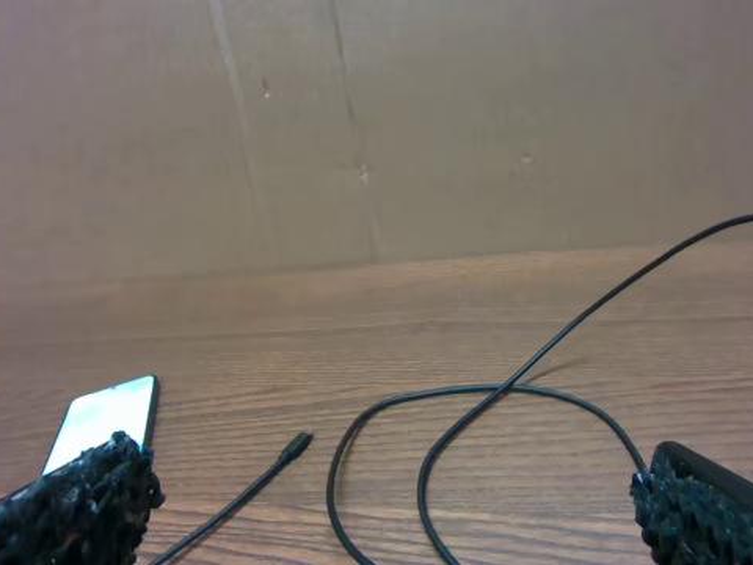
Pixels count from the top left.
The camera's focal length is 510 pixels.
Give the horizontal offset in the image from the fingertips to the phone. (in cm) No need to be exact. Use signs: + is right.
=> -25
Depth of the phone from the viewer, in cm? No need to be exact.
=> 43
